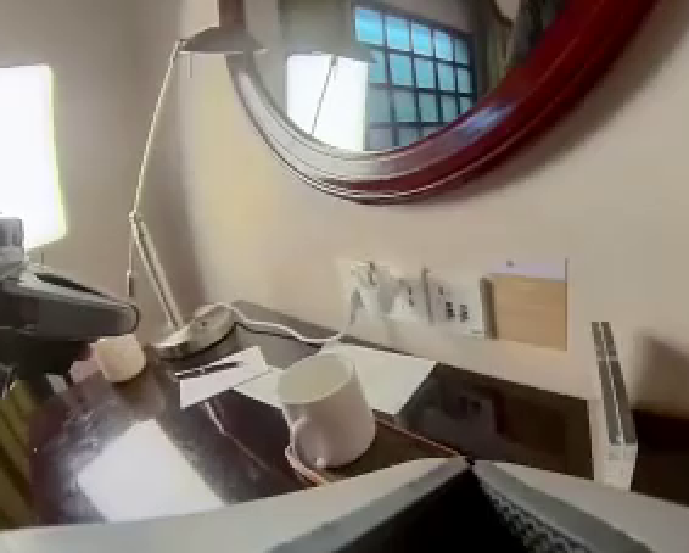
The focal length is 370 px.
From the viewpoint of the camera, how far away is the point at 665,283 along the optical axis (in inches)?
10.01

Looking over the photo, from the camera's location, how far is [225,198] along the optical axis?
0.92m

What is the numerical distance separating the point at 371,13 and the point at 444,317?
16.52 inches

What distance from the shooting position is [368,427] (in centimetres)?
37.4

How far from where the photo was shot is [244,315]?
0.89m

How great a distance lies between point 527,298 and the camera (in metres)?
0.38

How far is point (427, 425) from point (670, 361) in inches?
11.15

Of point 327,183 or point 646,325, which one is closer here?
point 646,325

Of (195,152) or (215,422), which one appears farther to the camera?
(195,152)

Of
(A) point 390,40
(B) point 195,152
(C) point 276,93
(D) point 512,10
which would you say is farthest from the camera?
(B) point 195,152

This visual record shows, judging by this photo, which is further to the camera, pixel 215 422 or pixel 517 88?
pixel 215 422

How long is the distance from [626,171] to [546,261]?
13.1 cm

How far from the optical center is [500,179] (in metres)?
0.36

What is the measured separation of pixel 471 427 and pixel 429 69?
414mm

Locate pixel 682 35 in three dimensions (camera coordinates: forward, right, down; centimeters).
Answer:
(17.9, 25.8, -20.6)

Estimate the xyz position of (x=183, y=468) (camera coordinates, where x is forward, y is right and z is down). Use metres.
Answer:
(0.448, -0.213, 0.235)

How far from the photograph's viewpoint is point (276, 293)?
33.74 inches

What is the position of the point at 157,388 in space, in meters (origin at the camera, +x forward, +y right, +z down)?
(0.655, -0.339, 0.193)

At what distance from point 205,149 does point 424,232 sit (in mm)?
706

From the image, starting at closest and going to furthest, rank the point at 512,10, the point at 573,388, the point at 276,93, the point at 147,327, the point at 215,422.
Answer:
1. the point at 512,10
2. the point at 573,388
3. the point at 215,422
4. the point at 276,93
5. the point at 147,327

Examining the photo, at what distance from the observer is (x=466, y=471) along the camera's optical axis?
0.312ft

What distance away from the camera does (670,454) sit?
0.783 ft

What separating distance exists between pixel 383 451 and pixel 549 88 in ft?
1.29
